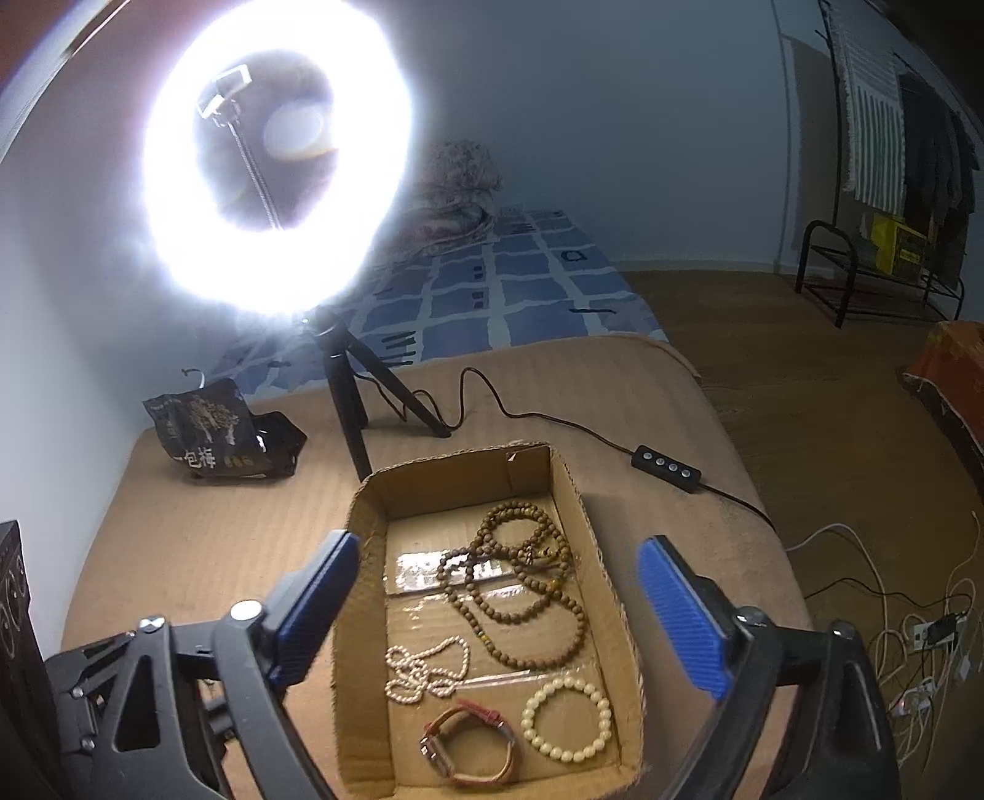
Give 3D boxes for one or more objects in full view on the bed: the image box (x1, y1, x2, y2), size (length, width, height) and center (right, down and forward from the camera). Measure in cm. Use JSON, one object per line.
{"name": "black inline remote control", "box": [631, 445, 701, 494], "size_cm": [6.9, 2.2, 1.5], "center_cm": [16.5, 6.6, 32.8]}

